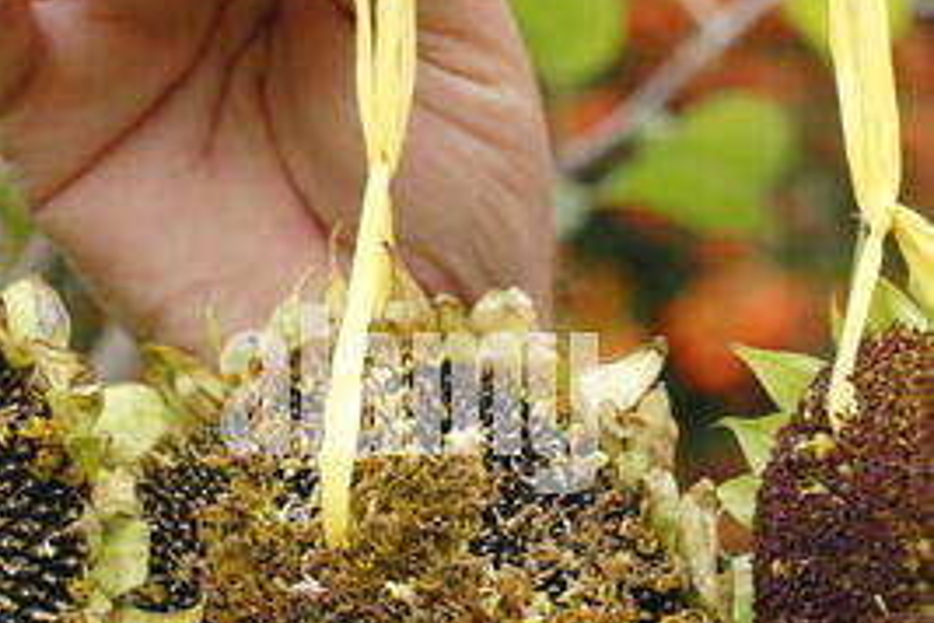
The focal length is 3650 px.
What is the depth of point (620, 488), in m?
0.564
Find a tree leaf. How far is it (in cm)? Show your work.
Position in the image: (708, 166)
Edge pixels: (603, 204), (792, 134)
Apparent size = √((792 - 603)² + (204 - 134)²) = 202 px
Actual size ≈ 6.3 cm
Depth = focal length × actual size / apparent size = 3650 × 6.3 / 202 = 113.8 cm
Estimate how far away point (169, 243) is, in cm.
71.5
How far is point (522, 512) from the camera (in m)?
0.561
